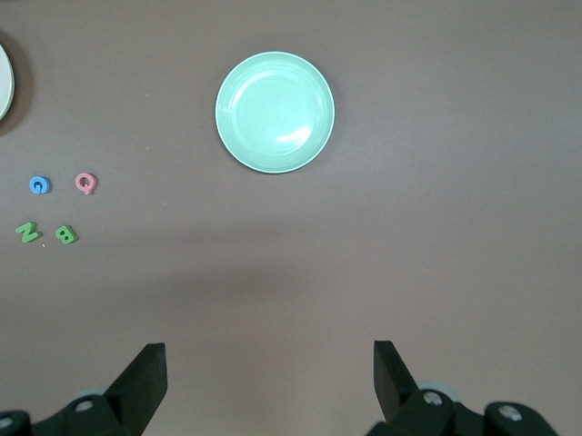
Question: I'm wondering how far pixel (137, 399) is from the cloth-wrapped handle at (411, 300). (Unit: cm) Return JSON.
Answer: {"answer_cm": null}

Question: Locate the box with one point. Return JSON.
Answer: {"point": null}

Question: How far from the camera would you say the green plate is? (Unit: cm) Return JSON.
Answer: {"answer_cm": 60.0}

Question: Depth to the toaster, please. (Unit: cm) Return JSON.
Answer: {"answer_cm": null}

